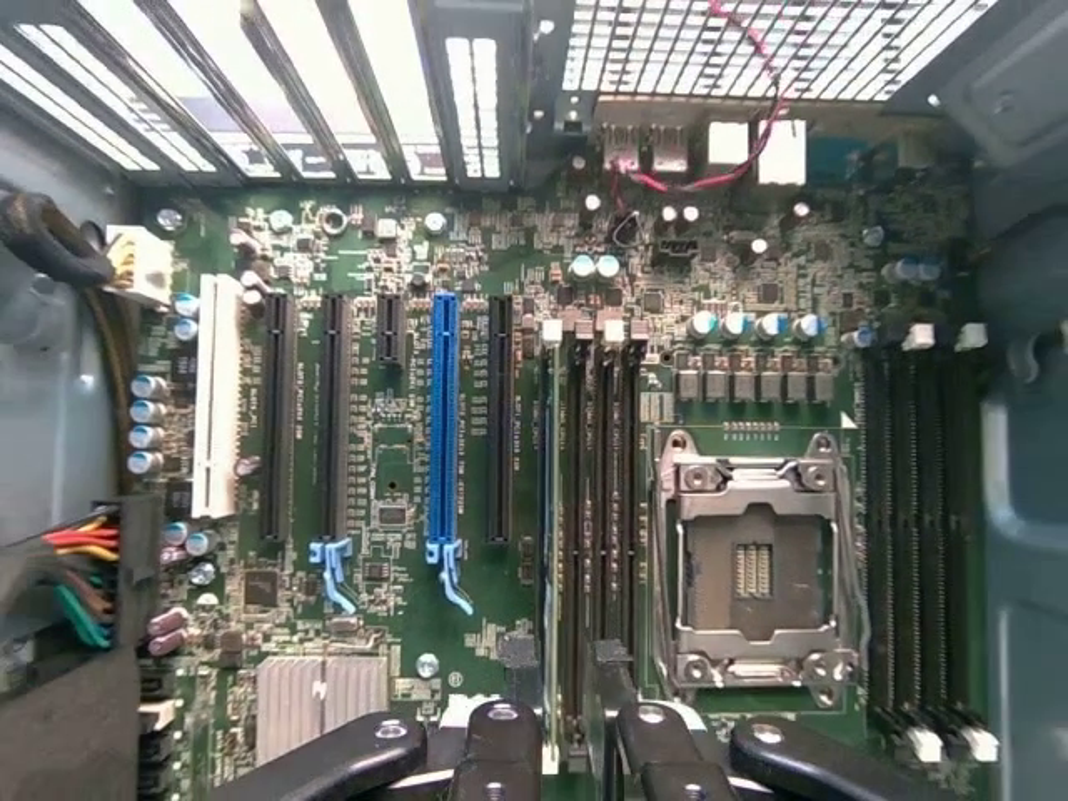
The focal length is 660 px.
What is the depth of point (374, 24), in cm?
15.5
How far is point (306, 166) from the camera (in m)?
0.234
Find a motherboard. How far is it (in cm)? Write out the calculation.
Location: (464, 438)
Opposite edges: (139, 478), (973, 474)
Span in the image = sqrt((973 - 139)^2 + (478 - 474)^2) = 834 px
Physical span: about 31.7 cm
Depth = focal length * physical span / span in the image = 660 * 31.7 / 834 = 25.1 cm
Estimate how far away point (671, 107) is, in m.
0.226
